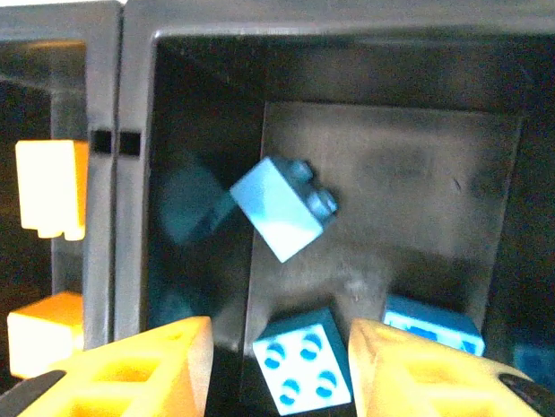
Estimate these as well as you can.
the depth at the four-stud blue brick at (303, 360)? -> 13.7 centimetres.
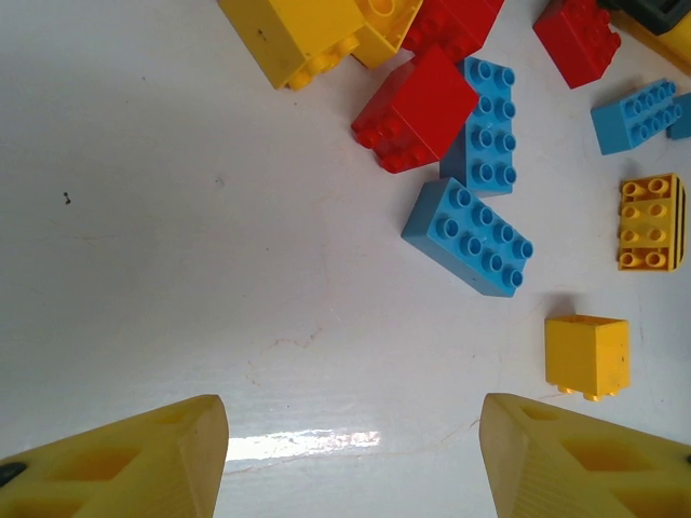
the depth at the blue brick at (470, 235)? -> 19.7 centimetres.
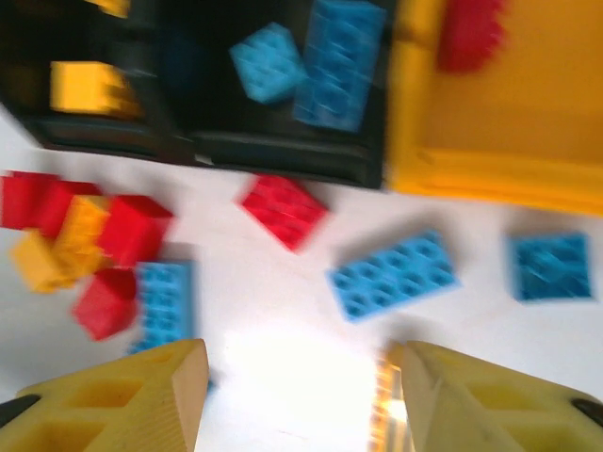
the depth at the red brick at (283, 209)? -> 21.7 centimetres.
